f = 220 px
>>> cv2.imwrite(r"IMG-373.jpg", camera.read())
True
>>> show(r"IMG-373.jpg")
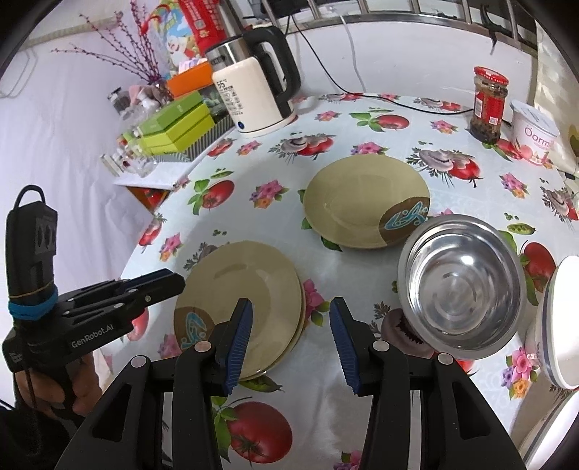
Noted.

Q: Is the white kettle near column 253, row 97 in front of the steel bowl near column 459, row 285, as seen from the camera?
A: No.
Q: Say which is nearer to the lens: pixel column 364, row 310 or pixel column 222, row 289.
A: Pixel column 364, row 310.
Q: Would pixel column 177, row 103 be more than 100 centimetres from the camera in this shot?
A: No.
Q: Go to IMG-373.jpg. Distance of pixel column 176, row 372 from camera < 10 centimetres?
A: Yes.
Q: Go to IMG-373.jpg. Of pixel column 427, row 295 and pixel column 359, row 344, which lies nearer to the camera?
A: Pixel column 359, row 344.
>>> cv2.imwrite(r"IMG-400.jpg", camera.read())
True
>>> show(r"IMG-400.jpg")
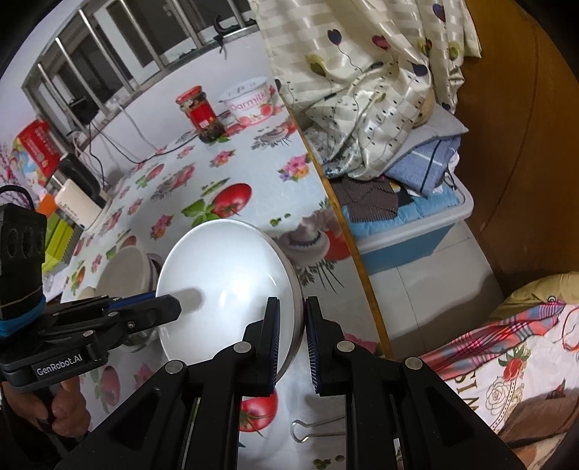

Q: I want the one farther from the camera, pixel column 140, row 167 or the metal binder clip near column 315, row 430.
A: Pixel column 140, row 167.
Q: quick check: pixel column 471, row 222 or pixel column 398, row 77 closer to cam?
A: Pixel column 398, row 77.
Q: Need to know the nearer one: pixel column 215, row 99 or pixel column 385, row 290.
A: Pixel column 215, row 99.
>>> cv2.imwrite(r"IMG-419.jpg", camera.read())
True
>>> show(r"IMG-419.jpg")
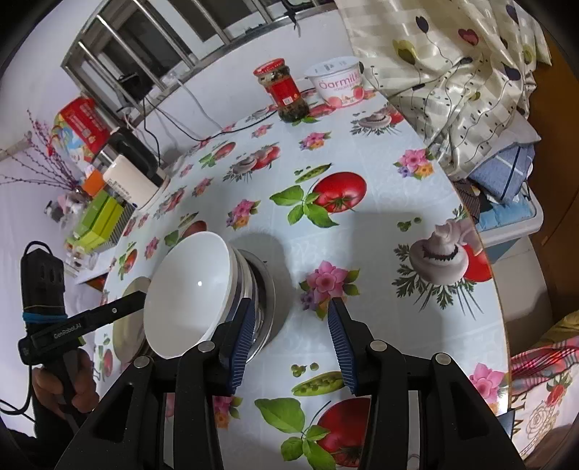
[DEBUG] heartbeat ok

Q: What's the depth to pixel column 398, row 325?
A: ~15.7 centimetres.
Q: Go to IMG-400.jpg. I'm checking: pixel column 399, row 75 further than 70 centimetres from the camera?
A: No.
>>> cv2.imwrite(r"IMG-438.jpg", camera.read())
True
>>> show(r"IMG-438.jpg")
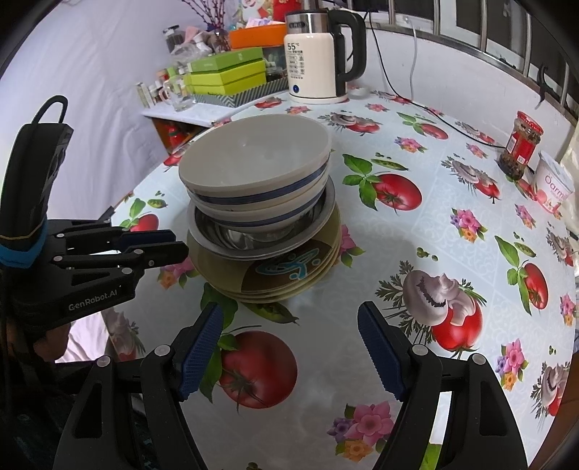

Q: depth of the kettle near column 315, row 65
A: ~35.4 centimetres.
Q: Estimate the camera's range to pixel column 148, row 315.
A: ~19.7 centimetres.
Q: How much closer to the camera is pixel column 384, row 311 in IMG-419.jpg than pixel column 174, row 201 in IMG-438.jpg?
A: 12.4 centimetres.
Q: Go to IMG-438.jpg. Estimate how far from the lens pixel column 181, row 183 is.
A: ~31.6 centimetres.
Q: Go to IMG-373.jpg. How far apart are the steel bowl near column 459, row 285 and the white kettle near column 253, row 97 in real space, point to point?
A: ~46.0 centimetres.
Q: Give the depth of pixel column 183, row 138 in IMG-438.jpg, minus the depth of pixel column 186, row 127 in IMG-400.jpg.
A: 26.7 centimetres.
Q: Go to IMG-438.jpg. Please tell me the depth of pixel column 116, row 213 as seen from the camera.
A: ~30.7 centimetres.
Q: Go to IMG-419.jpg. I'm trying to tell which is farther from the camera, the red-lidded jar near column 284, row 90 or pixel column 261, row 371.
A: The red-lidded jar near column 284, row 90.
